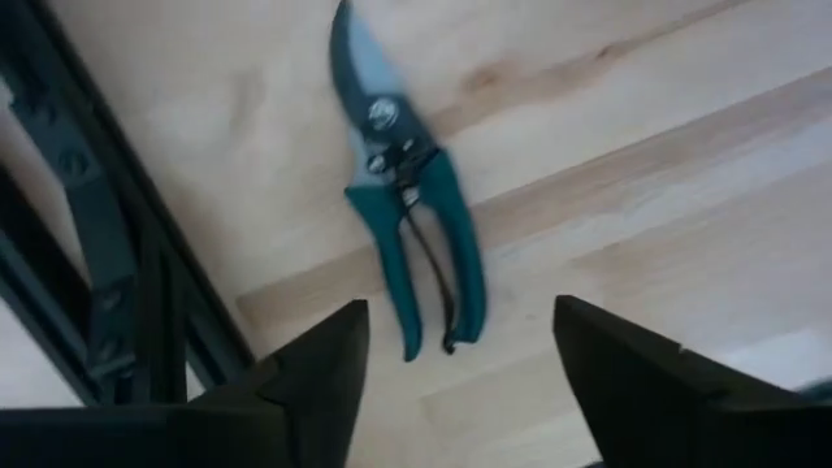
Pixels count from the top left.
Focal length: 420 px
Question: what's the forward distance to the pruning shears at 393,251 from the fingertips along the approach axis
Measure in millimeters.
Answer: 95 mm

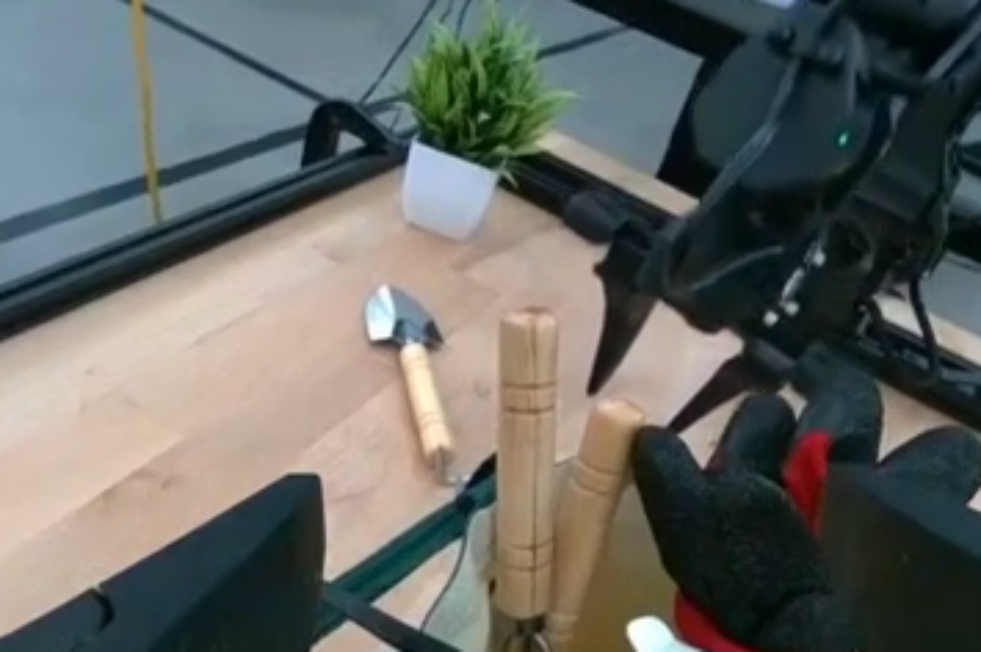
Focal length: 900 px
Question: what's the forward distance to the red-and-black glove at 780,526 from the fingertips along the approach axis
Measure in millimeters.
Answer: 120 mm

